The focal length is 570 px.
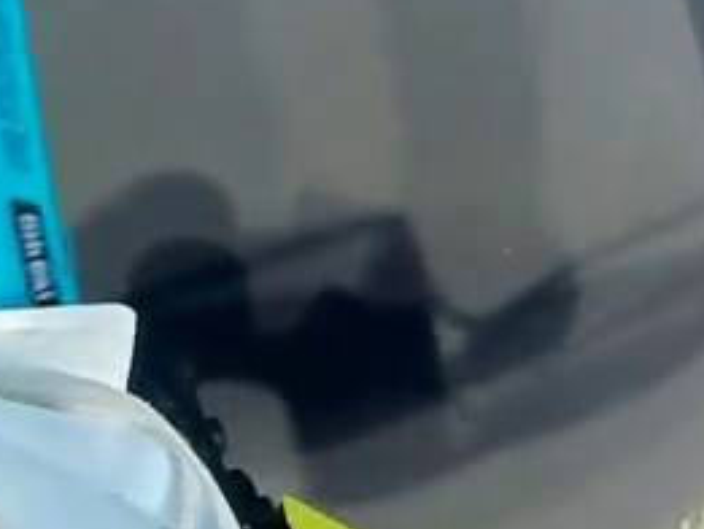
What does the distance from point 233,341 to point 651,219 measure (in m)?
0.343

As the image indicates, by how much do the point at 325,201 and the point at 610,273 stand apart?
23.2 cm

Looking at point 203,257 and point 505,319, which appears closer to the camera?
point 203,257

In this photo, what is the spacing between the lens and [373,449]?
0.358 meters

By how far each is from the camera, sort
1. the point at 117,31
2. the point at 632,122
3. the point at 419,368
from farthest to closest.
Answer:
the point at 632,122 → the point at 419,368 → the point at 117,31

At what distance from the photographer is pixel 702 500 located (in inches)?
18.17

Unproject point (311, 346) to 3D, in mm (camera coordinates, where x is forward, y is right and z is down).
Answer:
(346, -24, 50)

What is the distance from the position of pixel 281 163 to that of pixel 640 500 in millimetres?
415

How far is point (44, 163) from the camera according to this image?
0.954ft

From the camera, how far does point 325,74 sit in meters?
0.348

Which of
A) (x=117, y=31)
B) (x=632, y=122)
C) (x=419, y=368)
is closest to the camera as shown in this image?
(x=117, y=31)

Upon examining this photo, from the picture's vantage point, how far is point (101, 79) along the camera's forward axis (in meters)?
0.309

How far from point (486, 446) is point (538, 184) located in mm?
186

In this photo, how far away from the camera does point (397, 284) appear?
361mm

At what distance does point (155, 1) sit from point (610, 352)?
41.0 cm

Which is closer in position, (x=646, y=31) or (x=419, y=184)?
(x=419, y=184)

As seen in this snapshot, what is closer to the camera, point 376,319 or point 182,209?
point 182,209

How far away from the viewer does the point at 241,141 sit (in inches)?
13.11

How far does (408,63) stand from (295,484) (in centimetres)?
28.3

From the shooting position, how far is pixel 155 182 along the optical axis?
0.319m

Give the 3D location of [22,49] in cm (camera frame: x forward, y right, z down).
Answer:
(28.2, -19.0, -13.2)

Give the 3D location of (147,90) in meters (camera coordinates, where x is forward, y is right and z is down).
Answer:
(0.317, -0.120, -0.107)

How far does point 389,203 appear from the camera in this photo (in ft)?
1.179
